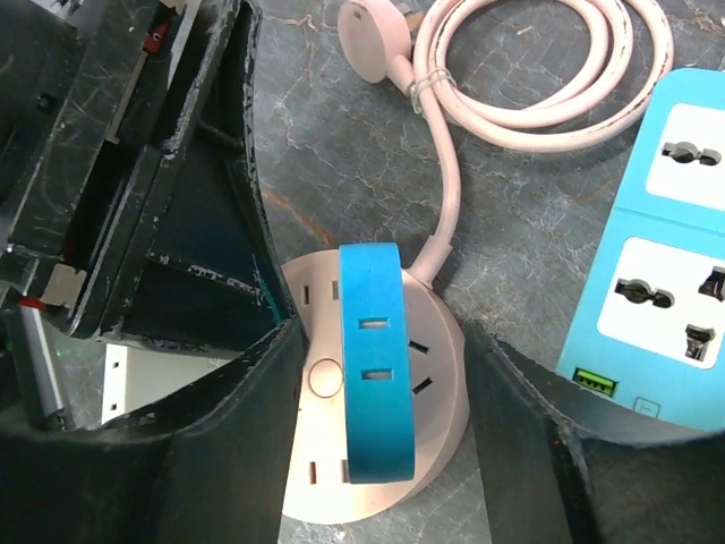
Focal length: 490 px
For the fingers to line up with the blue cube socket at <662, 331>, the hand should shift 8 cm to the right.
